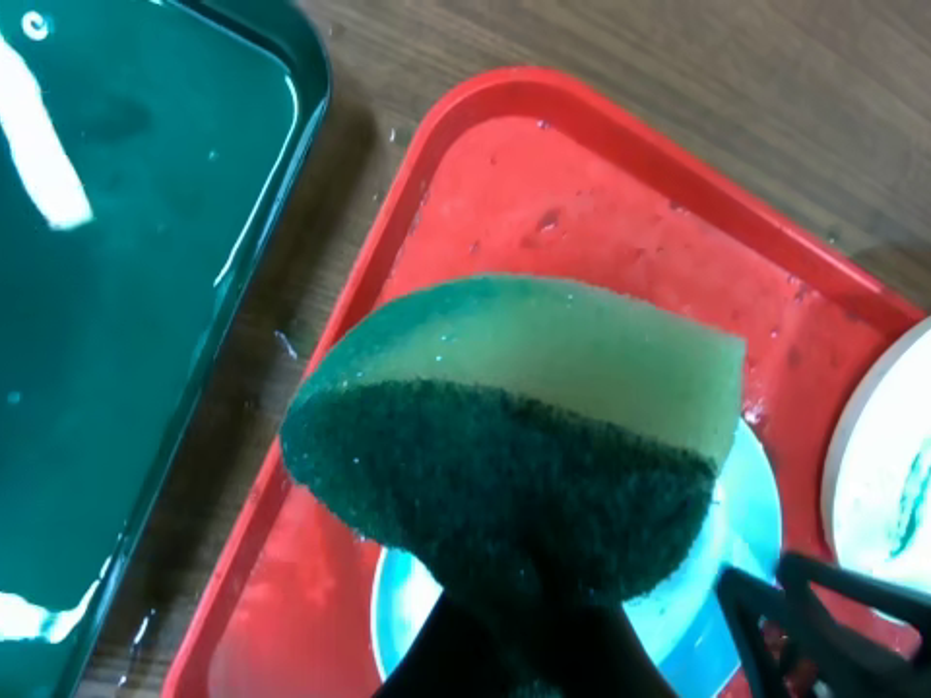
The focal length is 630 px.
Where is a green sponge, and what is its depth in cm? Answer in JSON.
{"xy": [507, 433], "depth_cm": 7.0}
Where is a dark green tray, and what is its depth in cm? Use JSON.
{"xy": [115, 115], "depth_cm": 20.0}
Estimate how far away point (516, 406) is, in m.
0.069
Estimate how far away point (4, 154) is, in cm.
19.2
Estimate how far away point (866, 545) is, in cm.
32.8
